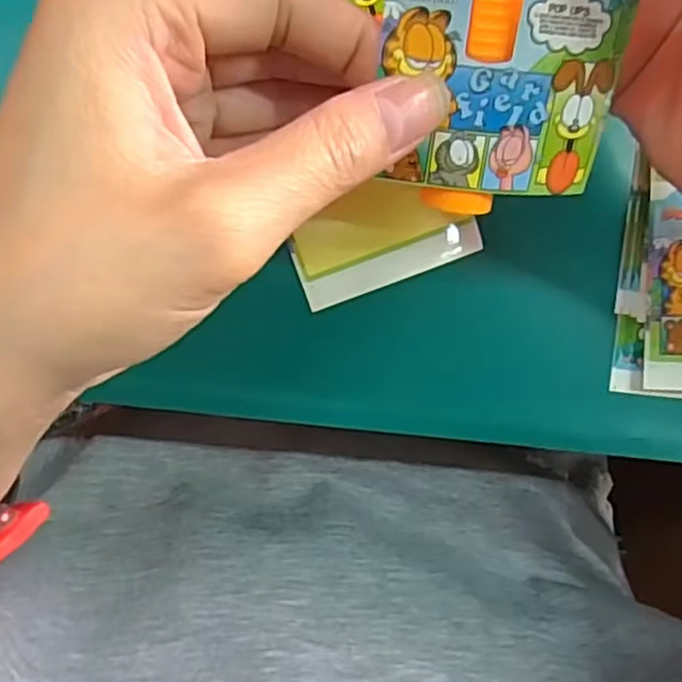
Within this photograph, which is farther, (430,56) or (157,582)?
(157,582)

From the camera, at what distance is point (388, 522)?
0.33 metres

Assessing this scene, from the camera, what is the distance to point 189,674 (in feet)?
0.88

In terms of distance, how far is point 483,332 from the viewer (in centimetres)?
24.2

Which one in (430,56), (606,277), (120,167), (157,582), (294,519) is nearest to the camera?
(120,167)

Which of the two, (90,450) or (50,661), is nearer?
(50,661)

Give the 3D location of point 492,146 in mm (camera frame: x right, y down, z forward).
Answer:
(38, -48, 168)

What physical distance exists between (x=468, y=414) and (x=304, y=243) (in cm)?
8.3

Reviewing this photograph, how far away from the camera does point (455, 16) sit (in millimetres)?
156

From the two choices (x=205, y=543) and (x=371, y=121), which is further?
(x=205, y=543)

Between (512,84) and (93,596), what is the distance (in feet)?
0.83

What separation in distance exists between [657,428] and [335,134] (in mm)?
172

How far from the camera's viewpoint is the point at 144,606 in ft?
0.92

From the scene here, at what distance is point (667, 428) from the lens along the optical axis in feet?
0.81

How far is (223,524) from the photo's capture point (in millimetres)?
312

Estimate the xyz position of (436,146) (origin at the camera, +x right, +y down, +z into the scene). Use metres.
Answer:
(0.024, -0.048, 0.169)

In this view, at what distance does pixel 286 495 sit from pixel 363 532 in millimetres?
42

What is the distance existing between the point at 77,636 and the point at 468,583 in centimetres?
16.8

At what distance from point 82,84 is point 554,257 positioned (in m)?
0.17

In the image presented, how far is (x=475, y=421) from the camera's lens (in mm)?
244

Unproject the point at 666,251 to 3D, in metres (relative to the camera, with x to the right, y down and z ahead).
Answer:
(0.114, -0.031, 0.237)

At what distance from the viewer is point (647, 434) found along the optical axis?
0.808ft

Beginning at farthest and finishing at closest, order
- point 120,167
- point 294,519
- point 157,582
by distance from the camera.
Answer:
point 294,519 → point 157,582 → point 120,167
